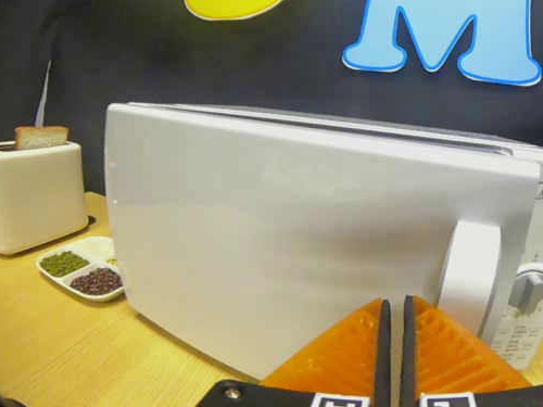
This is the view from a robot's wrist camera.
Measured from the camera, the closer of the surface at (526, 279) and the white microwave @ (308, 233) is the white microwave @ (308, 233).
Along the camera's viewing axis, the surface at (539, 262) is 187 millimeters out.
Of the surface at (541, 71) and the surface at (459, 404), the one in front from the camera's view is the surface at (459, 404).
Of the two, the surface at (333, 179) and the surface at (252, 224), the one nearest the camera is the surface at (333, 179).
